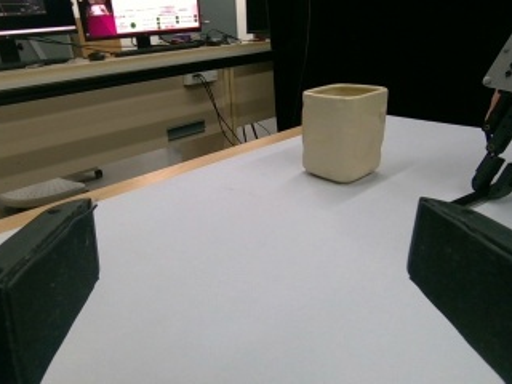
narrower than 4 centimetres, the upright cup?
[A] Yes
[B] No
B
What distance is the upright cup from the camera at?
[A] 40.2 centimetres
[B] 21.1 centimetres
A
